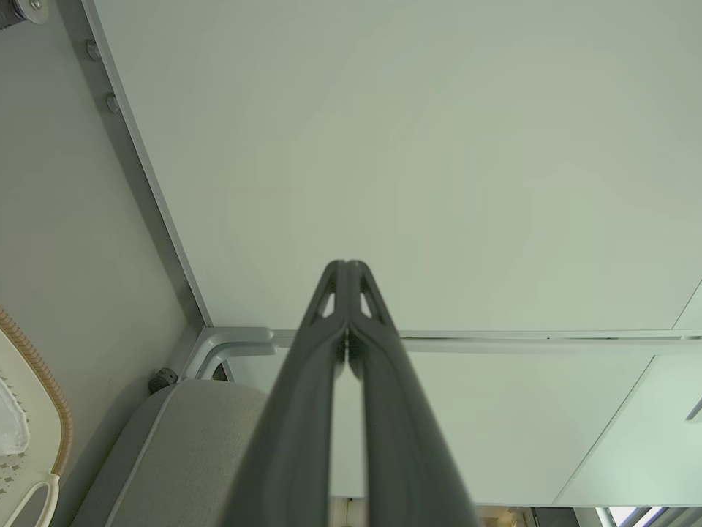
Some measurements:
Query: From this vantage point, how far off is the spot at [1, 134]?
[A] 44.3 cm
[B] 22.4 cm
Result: A
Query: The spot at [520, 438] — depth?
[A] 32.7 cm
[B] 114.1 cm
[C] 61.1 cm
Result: B
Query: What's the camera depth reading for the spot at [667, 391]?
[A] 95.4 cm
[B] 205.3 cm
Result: A
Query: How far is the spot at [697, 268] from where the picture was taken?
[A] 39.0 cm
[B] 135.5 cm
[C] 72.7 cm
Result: C
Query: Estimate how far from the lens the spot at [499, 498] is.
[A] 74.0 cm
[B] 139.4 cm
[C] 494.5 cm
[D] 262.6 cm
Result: B
